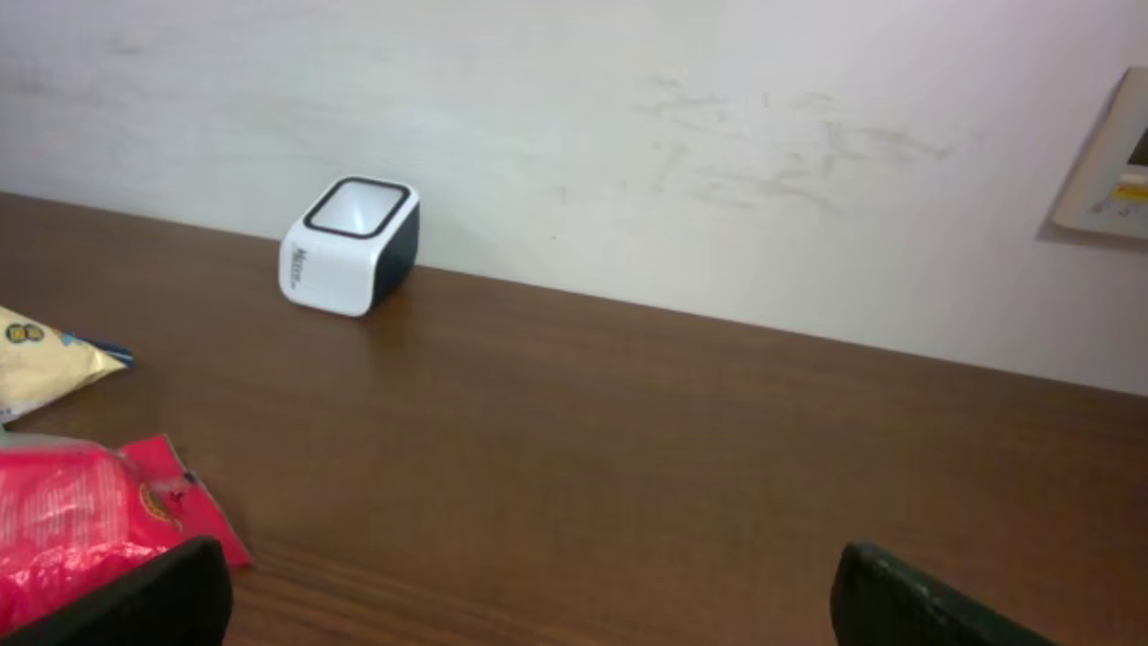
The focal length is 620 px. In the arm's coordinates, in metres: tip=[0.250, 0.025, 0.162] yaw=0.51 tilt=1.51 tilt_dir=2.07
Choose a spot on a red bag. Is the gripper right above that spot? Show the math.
Red bag: at (50, 510)
Where the gripper would land: below the picture
Gap right in the picture ≈ -0.193 m
Gap up in the picture ≈ 0.131 m
Picture right, in the arm's axes = (cos(yaw), sin(yaw)) = (cos(0.51), sin(0.51)) = (0.873, 0.488)
Picture up, in the arm's axes = (-sin(yaw), cos(yaw)) = (-0.488, 0.873)
Move = gap right × picture right + gap up × picture up = -0.193 × (0.873, 0.488) + 0.131 × (-0.488, 0.873) = (-0.232, 0.020) m
Goal = tip + move = (0.250, 0.025) + (-0.232, 0.020) = (0.018, 0.045) m
Distance to move = √((-0.232)² + 0.020²) = 0.233 m
Lined up (within 0.02 m)? 0.233 ≥ 0.02, so no
